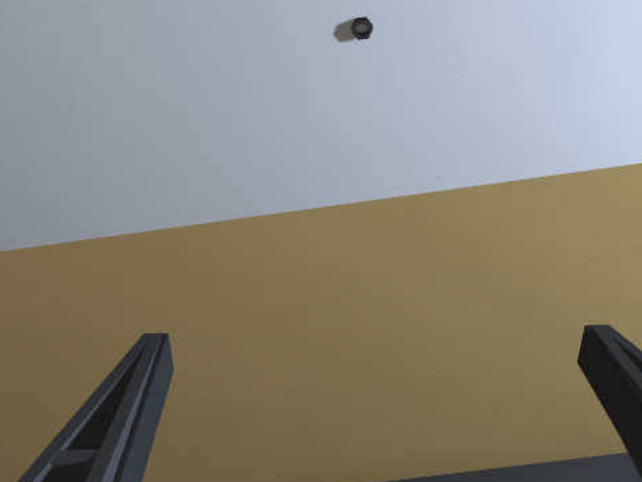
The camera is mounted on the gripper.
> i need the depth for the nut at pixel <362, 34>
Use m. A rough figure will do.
0.33 metres
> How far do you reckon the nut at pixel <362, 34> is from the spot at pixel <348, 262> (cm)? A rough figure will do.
17 centimetres
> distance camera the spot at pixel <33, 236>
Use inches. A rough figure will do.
17 inches
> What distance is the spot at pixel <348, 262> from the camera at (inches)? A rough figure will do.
18 inches
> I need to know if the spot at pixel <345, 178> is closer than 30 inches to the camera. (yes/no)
yes
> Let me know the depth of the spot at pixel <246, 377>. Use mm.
550 millimetres
